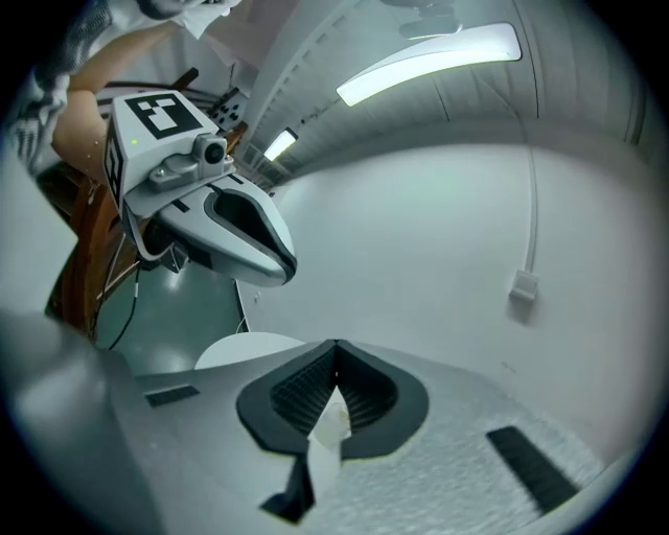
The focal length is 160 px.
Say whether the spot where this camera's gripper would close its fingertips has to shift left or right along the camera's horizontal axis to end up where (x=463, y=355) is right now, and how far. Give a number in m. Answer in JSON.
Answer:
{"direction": "right", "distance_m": 0.457}

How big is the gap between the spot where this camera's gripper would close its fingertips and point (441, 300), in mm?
623

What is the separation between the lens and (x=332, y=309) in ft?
2.966

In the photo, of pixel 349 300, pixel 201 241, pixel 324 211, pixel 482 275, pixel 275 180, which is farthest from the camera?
pixel 275 180

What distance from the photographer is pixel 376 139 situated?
140.8cm

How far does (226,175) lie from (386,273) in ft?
2.485

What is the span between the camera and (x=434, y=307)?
1.832 ft

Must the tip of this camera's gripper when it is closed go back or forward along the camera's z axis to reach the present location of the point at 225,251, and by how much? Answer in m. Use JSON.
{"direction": "back", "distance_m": 0.020}

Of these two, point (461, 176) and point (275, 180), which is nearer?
point (461, 176)

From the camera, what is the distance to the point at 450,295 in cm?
53.5

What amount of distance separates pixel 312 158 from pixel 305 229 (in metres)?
1.810

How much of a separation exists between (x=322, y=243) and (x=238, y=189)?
1131 mm

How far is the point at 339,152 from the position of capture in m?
1.901

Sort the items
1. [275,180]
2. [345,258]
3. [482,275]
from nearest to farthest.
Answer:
1. [482,275]
2. [345,258]
3. [275,180]

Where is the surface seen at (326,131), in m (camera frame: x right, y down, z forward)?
(-0.112, -1.760, 1.700)

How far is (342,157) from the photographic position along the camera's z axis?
1749 millimetres

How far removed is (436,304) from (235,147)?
14.443 feet

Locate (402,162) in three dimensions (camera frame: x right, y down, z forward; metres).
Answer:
(0.505, -0.768, 1.004)

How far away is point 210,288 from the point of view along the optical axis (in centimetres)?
212.1

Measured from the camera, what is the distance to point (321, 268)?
1.126m

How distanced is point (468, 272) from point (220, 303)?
2.719 m

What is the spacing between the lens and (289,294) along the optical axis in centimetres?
126.8

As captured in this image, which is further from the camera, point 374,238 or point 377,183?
point 377,183

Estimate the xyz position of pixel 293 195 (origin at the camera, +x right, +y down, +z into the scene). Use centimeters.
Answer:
(-63.8, -105.5, 224.4)

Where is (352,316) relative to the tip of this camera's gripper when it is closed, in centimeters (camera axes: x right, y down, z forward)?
(9.9, 21.4, 69.5)

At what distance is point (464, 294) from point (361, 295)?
482 mm

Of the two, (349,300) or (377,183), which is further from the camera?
(377,183)
